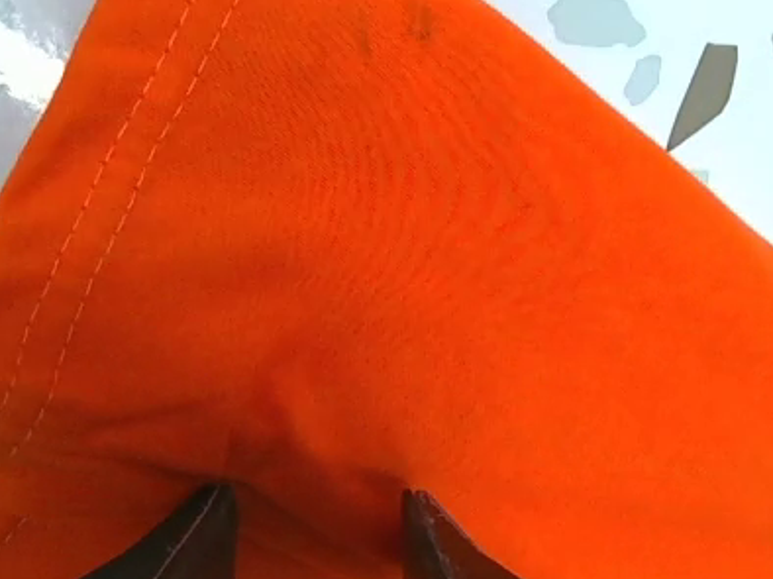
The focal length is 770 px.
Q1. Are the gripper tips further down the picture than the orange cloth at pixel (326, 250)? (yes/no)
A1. yes

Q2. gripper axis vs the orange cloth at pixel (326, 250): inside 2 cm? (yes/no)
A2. no

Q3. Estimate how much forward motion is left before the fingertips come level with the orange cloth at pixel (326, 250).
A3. 3.1 cm

